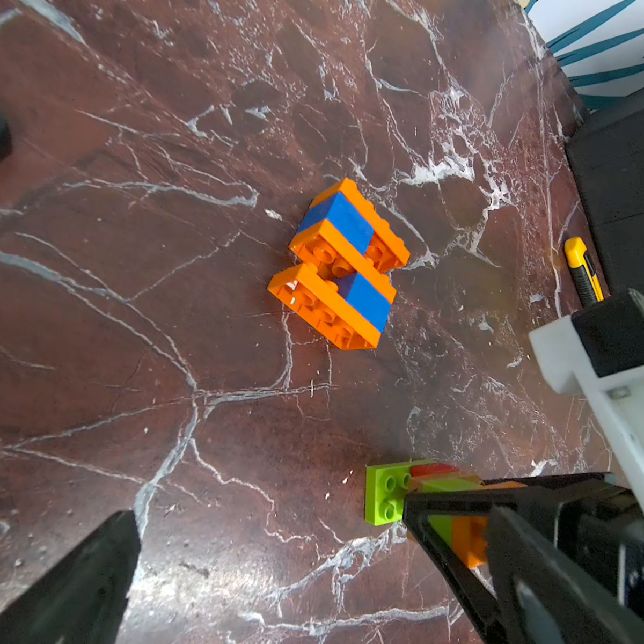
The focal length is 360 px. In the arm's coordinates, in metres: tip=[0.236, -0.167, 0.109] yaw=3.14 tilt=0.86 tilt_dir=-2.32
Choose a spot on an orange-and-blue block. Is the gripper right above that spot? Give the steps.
Orange-and-blue block: at (340, 268)
Going straight down, the gripper lands at: (184, 456)
Gap right in the picture ≈ 0.080 m
Gap up in the picture ≈ 0.092 m
Picture right, in the arm's axes = (cos(yaw), sin(yaw)) = (cos(3.14), sin(3.14)) = (-1.000, 0.002)
Picture up, in the arm's axes = (-sin(yaw), cos(yaw)) = (-0.002, -1.000)
Move = gap right × picture right + gap up × picture up = 0.080 × (-1.000, 0.002) + 0.092 × (-0.002, -1.000) = (-0.080, -0.092) m
Goal = tip + move = (0.236, -0.167) + (-0.080, -0.092) = (0.156, -0.259) m
Length of the move = √((-0.080)² + (-0.092)²) = 0.122 m
Lined up (within 0.02 m)? 0.122 ≥ 0.02, so no
